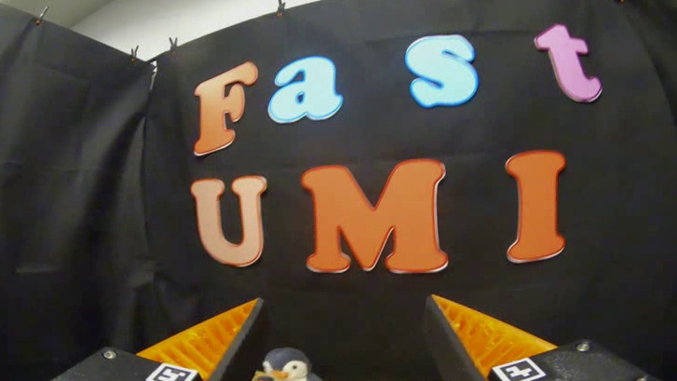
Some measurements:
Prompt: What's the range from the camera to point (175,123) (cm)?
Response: Somewhere near 104.7 cm.

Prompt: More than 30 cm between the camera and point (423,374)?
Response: Yes

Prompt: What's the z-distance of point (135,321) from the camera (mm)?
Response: Roughly 885 mm from the viewpoint.

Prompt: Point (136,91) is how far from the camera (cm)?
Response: 108.3 cm from the camera.

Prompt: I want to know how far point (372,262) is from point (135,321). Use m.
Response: It's about 0.959 m.

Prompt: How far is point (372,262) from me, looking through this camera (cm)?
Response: Point (372,262) sits about 73.9 cm away.

